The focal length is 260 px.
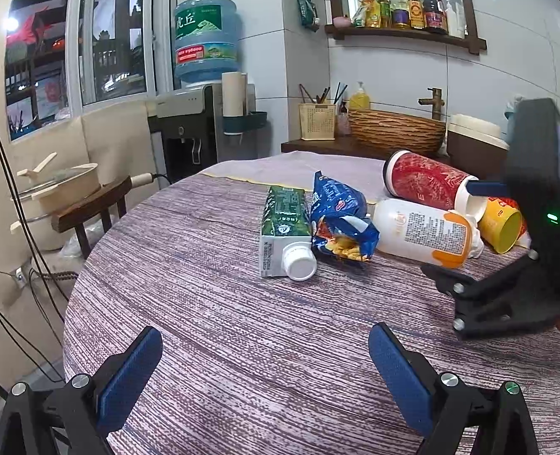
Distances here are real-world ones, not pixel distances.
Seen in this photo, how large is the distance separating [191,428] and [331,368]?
0.10 metres

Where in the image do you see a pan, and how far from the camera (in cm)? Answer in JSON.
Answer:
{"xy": [67, 185], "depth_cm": 45.7}

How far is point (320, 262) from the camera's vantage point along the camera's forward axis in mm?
267

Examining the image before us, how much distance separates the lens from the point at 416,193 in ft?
1.16

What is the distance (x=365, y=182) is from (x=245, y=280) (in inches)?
13.75

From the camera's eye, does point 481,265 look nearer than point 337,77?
Yes

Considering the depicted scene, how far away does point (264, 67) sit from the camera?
0.92 metres

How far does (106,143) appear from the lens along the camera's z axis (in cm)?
82.5

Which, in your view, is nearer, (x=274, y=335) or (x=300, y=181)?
(x=274, y=335)

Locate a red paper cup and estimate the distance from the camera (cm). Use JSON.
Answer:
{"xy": [428, 179], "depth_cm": 32.5}

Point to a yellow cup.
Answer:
(502, 223)

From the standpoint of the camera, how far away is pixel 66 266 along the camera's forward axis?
1.515 ft

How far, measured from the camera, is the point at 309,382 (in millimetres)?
148

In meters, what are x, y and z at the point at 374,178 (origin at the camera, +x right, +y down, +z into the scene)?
(0.199, -0.106, 0.515)

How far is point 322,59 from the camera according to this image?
1.06m

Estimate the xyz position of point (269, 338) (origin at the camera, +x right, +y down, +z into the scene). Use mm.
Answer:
(-8, 83, 182)

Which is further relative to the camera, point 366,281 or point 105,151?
point 105,151

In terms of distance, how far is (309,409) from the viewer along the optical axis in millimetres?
130

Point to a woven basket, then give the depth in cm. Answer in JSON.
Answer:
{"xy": [395, 129], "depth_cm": 73.6}

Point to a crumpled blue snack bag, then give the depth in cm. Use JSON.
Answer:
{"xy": [342, 223], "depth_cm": 22.0}

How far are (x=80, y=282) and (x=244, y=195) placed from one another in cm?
29.1

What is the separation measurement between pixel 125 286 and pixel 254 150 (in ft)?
3.06

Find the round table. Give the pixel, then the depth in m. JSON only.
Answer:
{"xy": [222, 349], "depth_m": 0.171}
